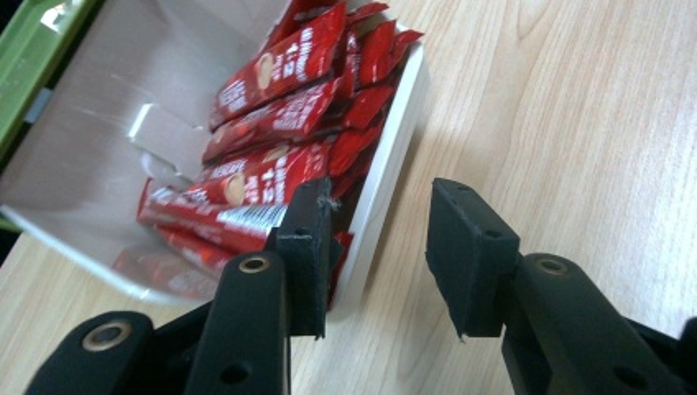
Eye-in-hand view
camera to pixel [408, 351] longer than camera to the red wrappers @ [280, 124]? yep
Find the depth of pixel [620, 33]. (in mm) Pixel [620, 33] sits about 172 millimeters away.
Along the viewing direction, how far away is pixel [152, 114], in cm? Somewhere near 20.7 centimeters.
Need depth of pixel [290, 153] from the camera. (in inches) It's roughly 5.4 inches from the lens.
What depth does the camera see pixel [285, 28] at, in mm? 154 millimeters, roughly.
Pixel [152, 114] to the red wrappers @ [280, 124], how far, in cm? Estimated: 11.1 centimeters.
